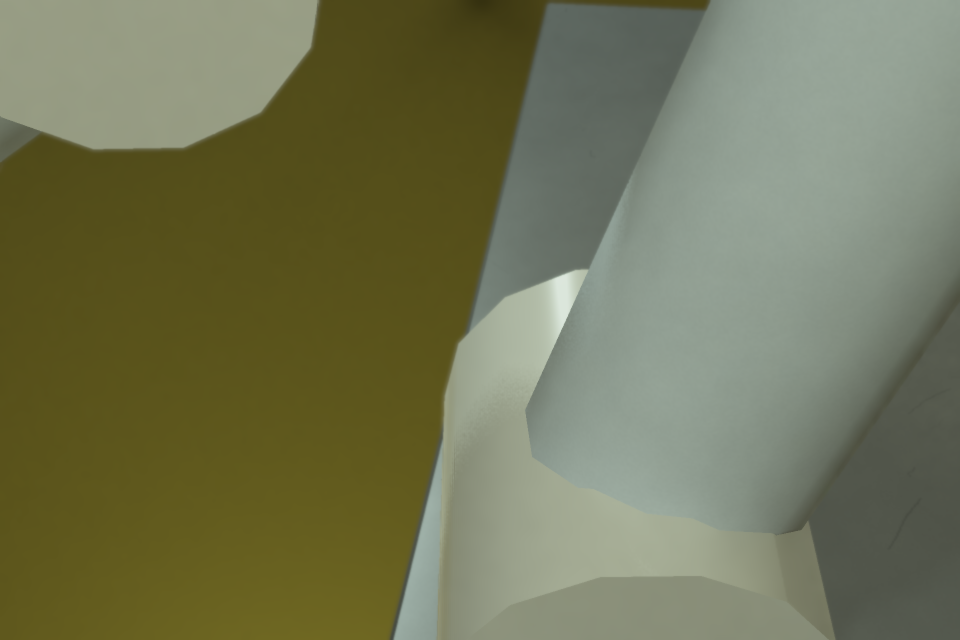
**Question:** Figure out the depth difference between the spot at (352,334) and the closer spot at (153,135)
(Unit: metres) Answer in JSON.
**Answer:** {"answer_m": 1.597}

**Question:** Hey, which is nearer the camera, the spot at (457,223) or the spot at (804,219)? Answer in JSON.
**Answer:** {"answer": "spot at (804,219)"}

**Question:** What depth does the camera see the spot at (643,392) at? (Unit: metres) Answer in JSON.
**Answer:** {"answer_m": 0.274}

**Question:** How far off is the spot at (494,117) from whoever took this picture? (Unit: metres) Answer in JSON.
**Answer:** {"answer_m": 2.293}

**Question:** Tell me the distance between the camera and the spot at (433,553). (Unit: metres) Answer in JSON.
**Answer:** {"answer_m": 0.536}

